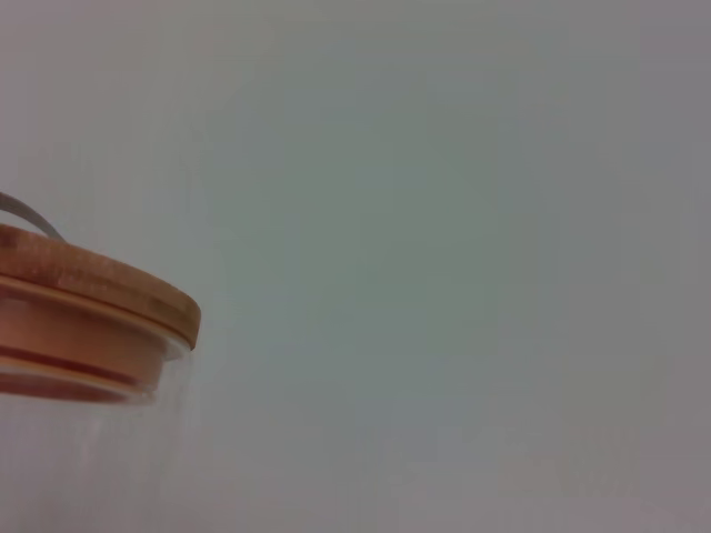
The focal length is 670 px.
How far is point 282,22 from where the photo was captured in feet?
1.21

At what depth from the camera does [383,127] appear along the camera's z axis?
0.35 m

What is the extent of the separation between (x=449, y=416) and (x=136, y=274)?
167 millimetres

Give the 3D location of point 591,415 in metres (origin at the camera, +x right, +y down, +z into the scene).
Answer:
(0.102, 0.066, 0.303)

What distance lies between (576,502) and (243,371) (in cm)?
16.1

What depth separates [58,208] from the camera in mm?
347

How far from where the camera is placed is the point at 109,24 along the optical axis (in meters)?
0.37

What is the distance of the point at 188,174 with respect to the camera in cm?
35.0

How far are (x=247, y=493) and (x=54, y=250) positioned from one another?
16.9 cm

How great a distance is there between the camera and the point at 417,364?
316mm

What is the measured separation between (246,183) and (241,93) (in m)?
0.05

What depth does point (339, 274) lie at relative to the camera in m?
0.33

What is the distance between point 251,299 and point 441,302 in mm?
93

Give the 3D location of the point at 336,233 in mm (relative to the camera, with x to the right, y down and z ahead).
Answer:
(-14, -17, 336)

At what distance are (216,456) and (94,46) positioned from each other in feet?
0.75

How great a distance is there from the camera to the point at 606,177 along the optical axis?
33.1cm

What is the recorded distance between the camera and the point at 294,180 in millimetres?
345

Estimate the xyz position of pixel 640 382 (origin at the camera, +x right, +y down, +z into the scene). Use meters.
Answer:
(0.125, 0.051, 0.305)
